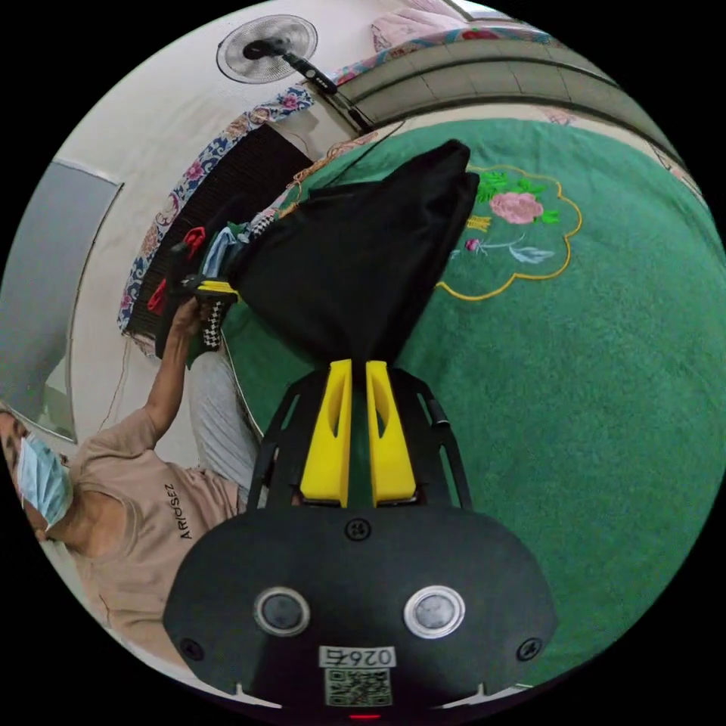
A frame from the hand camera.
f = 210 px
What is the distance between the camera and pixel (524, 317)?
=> About 0.152 metres.
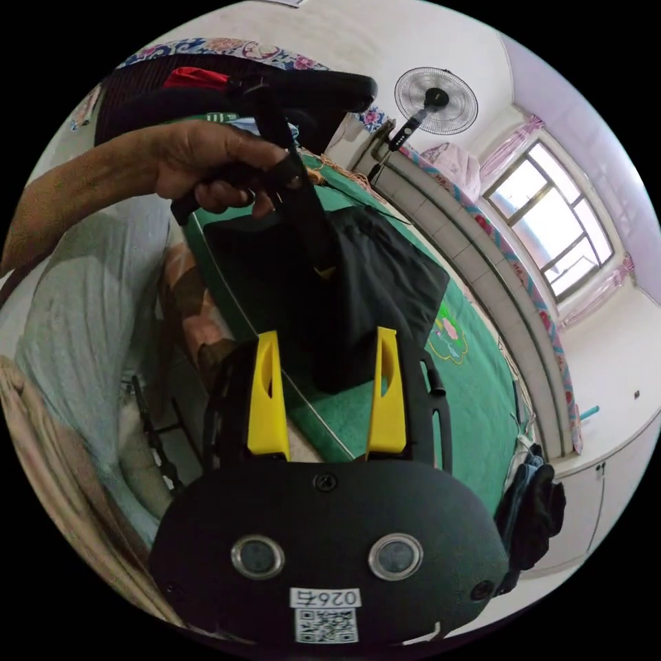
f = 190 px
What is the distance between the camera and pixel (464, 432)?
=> About 0.322 metres.
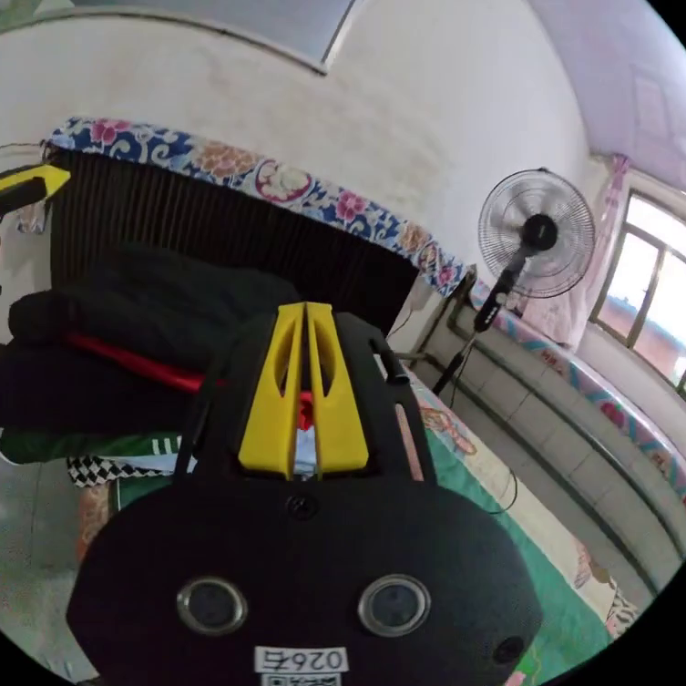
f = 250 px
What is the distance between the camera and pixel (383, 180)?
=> About 0.845 metres.
